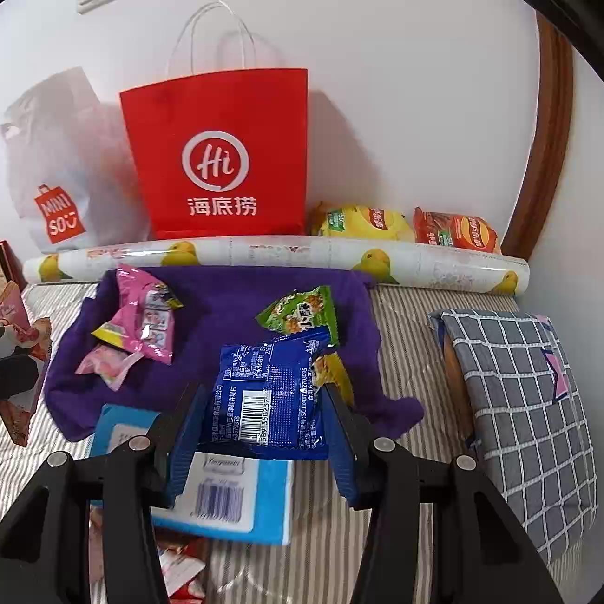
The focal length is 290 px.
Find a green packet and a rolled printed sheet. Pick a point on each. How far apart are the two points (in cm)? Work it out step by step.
Green packet: at (301, 311), depth ≈ 28.7 cm
Rolled printed sheet: at (280, 260), depth ≈ 34.7 cm
Difference across the image ≈ 6.6 cm
Depth difference = 34.7 - 28.7 = 6.0 cm
Distance = √(difference across the image² + depth difference²) = √(6.6² + 6.0²) = 8.9 cm
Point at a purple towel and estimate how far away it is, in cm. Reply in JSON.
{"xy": [219, 307], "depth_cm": 35.1}
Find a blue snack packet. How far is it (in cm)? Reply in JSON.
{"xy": [271, 395], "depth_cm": 11.1}
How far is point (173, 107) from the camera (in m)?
0.255
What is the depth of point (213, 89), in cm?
24.0
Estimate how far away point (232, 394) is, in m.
0.113
